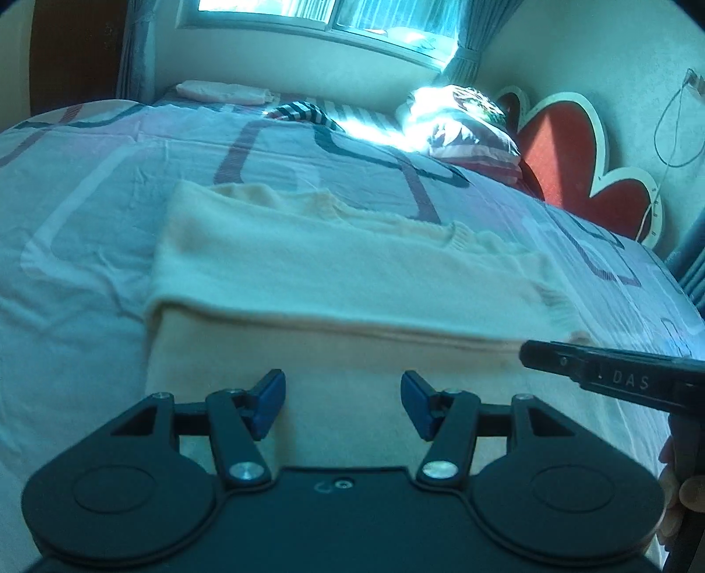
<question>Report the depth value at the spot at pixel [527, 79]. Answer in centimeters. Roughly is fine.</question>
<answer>147 centimeters</answer>
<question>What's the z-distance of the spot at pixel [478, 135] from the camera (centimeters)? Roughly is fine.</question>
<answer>127 centimeters</answer>
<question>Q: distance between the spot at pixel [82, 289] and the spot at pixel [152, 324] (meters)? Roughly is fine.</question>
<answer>0.07 meters</answer>
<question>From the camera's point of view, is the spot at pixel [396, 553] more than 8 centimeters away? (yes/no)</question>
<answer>No</answer>
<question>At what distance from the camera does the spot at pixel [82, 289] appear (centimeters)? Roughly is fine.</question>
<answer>17 centimeters</answer>
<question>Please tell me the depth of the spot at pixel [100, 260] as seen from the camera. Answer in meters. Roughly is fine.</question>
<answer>0.19 meters</answer>
